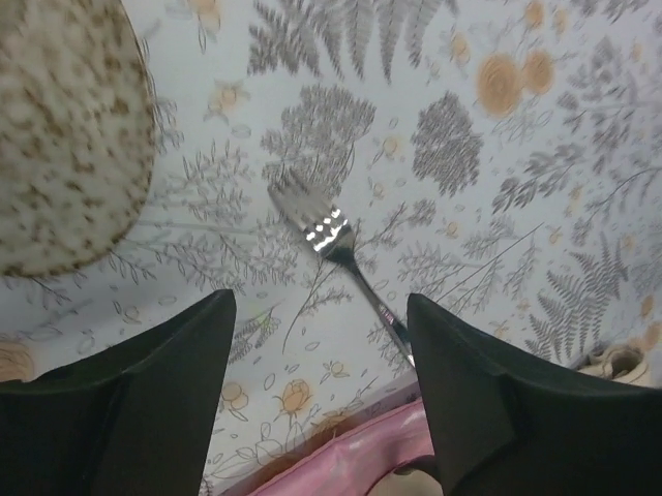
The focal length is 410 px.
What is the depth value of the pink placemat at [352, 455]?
9.2 inches from the camera.

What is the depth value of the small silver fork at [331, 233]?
9.0 inches from the camera.

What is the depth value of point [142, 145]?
6.8 inches from the camera.

